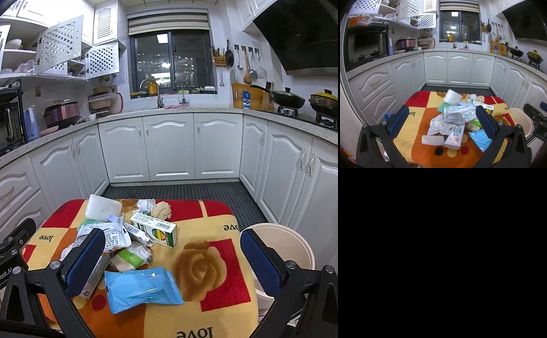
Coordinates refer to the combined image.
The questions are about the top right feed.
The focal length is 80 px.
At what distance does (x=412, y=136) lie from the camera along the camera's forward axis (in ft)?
0.73

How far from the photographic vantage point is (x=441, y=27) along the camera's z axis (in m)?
1.66

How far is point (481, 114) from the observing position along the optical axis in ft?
0.28

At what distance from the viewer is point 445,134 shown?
208 mm

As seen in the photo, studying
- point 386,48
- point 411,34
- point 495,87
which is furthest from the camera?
point 411,34

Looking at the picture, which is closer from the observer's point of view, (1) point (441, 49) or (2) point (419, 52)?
(2) point (419, 52)

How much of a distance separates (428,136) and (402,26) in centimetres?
144.5

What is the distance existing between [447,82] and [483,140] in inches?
56.52

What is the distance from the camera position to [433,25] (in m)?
1.32

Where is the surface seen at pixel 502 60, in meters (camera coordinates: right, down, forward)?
(0.971, -0.388, 0.979)

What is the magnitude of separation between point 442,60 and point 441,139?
4.451 feet

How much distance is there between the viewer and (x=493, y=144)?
4.0cm

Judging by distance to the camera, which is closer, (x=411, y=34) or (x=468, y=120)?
(x=468, y=120)

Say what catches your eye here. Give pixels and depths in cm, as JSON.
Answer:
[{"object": "milk carton", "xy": [453, 137], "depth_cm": 19.4}, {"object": "printed wrapper", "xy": [459, 114], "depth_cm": 25.5}, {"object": "crumpled white tissue", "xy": [438, 126], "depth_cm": 24.0}, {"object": "white foam block", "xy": [452, 97], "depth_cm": 33.3}]

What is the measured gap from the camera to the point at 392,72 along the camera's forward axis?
2.101 feet

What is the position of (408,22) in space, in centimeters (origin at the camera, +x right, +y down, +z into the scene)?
(-56.0, -103.3, 94.2)

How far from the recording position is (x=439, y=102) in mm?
408

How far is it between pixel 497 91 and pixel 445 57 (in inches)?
44.26
